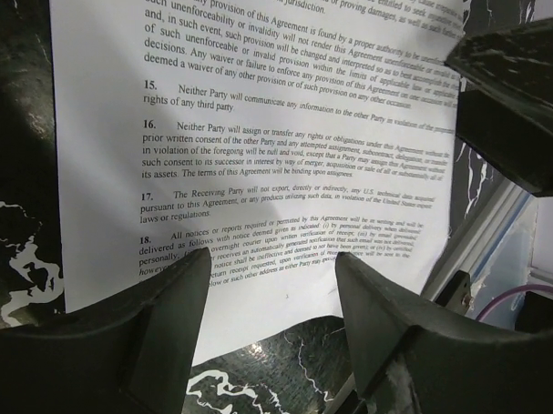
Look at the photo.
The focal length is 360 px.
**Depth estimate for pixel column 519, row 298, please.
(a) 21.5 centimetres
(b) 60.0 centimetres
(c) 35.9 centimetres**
(b) 60.0 centimetres

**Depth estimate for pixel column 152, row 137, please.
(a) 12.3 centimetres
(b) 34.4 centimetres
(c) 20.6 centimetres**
(a) 12.3 centimetres

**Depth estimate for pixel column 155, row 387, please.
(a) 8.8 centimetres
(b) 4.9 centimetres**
(a) 8.8 centimetres

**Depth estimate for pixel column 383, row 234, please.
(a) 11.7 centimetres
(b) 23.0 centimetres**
(b) 23.0 centimetres

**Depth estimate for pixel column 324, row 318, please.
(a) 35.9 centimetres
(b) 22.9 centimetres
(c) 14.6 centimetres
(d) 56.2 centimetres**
(b) 22.9 centimetres

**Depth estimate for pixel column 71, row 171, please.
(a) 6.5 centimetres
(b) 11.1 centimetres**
(b) 11.1 centimetres

